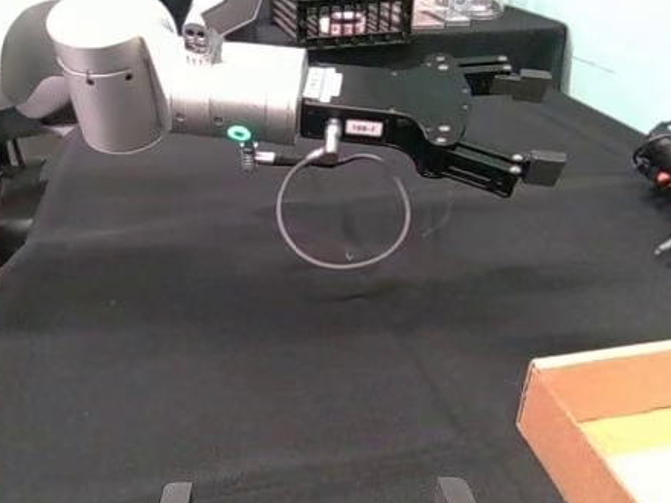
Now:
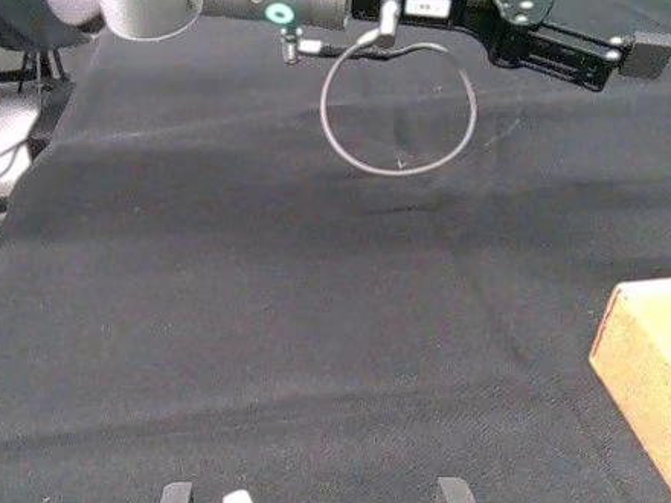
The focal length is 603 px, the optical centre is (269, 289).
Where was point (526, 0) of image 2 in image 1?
[444, 125]
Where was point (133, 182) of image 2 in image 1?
[107, 276]
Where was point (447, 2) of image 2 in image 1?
[380, 124]
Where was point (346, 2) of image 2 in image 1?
[296, 123]
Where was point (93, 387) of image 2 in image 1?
[80, 469]
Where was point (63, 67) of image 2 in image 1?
[21, 155]
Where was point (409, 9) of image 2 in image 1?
[349, 130]
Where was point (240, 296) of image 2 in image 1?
[210, 380]
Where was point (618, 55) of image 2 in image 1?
[520, 169]
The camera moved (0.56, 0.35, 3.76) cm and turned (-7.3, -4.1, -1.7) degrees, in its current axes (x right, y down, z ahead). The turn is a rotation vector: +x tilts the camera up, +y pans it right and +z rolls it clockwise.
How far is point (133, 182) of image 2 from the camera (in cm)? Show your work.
Match in image 1: (107, 276)
Lens distortion: small
With the camera's turn undone = (107, 276) rotated by (7.3, 4.1, 1.7) degrees = (153, 195)
Disparity in x = 153 - 133 = 20 px
Pixels from centre = 153 - 269 = -116 px
Depth = (focal length * move right - pixels from centre * move ahead) / disparity = (603 * 0.56 - (-116) * 3.76) / 20 = (337.68 - (-436.16)) / 20 = 773.84 / 20 = 38.7 cm
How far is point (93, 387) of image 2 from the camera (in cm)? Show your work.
Match in image 1: (80, 469)
Lens distortion: small
With the camera's turn undone = (80, 469) rotated by (7.3, 4.1, 1.7) degrees = (127, 381)
Disparity in x = 127 - 93 = 34 px
Pixels from centre = 127 - 269 = -142 px
Depth = (focal length * move right - pixels from centre * move ahead) / disparity = (603 * 0.56 - (-142) * 3.76) / 34 = (337.68 - (-533.92)) / 34 = 871.6 / 34 = 25.6 cm
